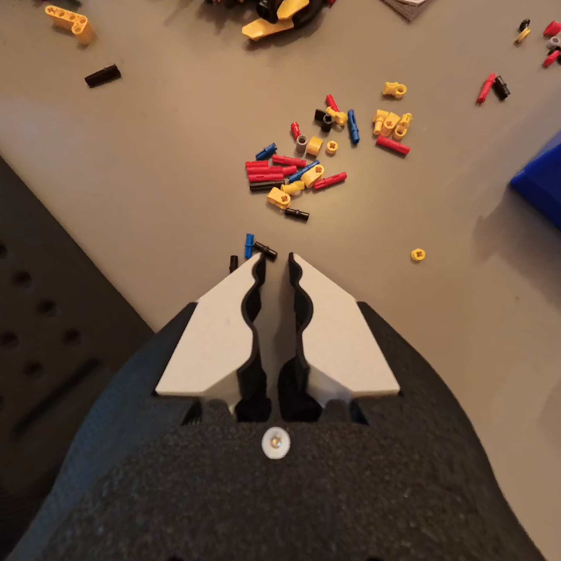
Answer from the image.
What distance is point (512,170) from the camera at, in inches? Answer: 6.6
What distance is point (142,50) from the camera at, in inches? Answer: 6.8
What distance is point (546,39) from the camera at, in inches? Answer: 7.3
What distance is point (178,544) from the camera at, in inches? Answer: 1.5
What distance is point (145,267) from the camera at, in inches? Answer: 6.0
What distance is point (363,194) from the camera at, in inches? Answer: 6.4
